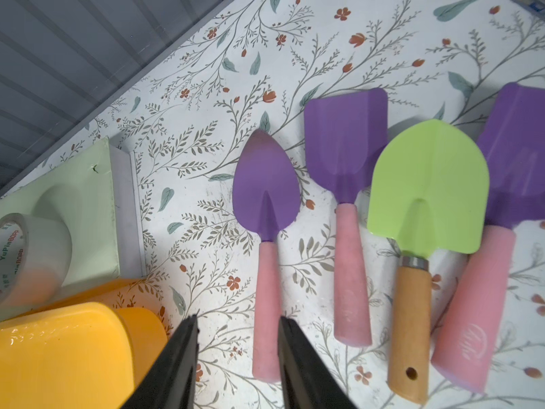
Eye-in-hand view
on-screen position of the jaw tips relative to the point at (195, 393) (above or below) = above
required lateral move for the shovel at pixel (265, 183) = right
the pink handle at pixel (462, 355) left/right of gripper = right
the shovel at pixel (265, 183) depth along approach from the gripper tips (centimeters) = 16
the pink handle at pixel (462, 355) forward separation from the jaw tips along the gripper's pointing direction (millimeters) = 26
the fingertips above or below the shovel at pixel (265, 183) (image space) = below
